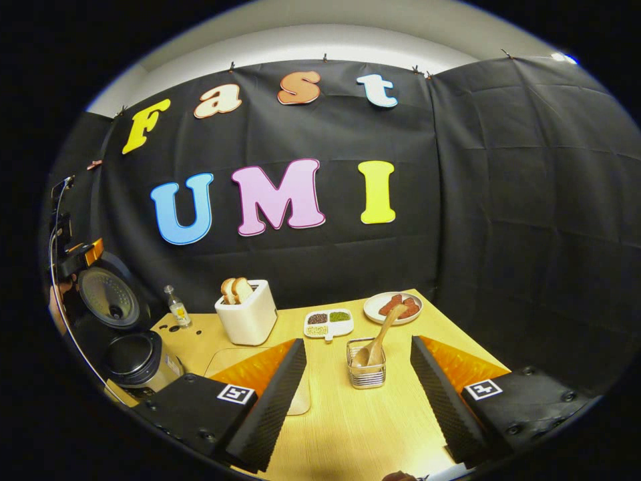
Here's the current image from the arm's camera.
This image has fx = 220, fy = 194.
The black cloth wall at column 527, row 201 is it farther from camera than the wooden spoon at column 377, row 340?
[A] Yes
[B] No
[A] Yes
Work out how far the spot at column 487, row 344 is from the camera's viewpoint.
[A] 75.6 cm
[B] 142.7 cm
[A] 75.6 cm
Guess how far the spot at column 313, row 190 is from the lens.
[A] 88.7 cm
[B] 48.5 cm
[A] 88.7 cm
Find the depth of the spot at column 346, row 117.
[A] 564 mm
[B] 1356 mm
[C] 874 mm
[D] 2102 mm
[C] 874 mm
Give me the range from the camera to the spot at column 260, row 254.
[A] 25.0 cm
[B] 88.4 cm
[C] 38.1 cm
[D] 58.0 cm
[B] 88.4 cm
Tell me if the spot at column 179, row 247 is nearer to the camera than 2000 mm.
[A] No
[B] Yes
[B] Yes
